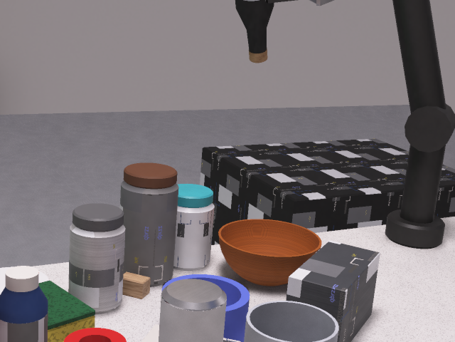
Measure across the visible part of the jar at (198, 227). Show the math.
Real size ≈ 4.8 cm
Edges: (176, 226), (212, 228)
Size in the image = √((212 − 176)² + (228 − 226)²) = 36 px
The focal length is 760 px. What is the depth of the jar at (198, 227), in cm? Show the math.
Depth = focal length × real size / size in the image = 760 × 4.8 / 36 = 101.3 cm
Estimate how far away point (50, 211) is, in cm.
342.2
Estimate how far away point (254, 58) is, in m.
1.23
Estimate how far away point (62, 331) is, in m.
0.78
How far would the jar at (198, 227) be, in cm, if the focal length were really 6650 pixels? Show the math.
Depth = focal length × real size / size in the image = 6650 × 4.8 / 36 = 886.7 cm
